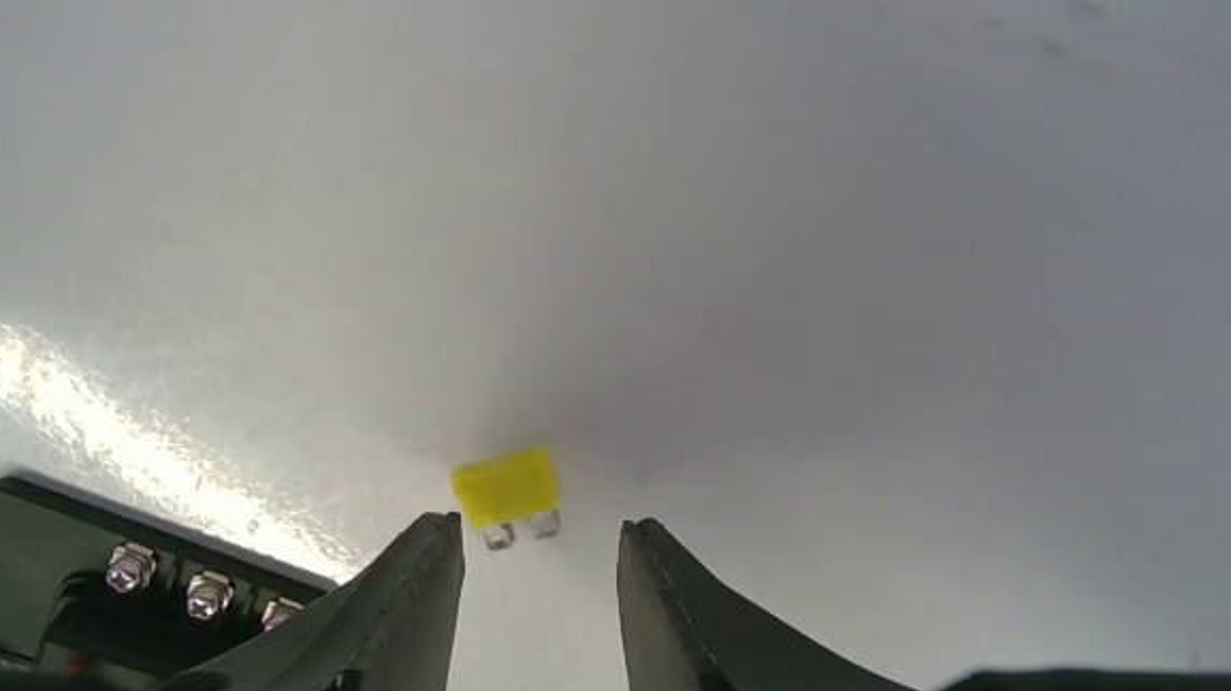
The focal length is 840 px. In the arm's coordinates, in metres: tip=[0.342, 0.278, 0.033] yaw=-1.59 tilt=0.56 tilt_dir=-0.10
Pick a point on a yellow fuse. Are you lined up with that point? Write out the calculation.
Yellow fuse: pixel (502, 491)
Going straight down, the gripper lands at: (522, 495)
Offset right in the picture ≈ -0.003 m
Offset up in the picture ≈ 0.001 m
Picture right, in the arm's axes = (cos(yaw), sin(yaw)) = (cos(-1.59), sin(-1.59)) = (-0.019, -1.000)
Picture up, in the arm's axes = (-sin(yaw), cos(yaw)) = (1.000, -0.019)
Move = offset right × picture right + offset up × picture up = -0.003 × (-0.019, -1.000) + 0.001 × (1.000, -0.019) = (0.001, 0.003) m
Target = tip + move = (0.342, 0.278) + (0.001, 0.003) = (0.343, 0.281) m
Distance to move = √(0.001² + 0.003²) = 0.003 m
Lined up (within 0.02 m)? 0.003 < 0.02, so yes
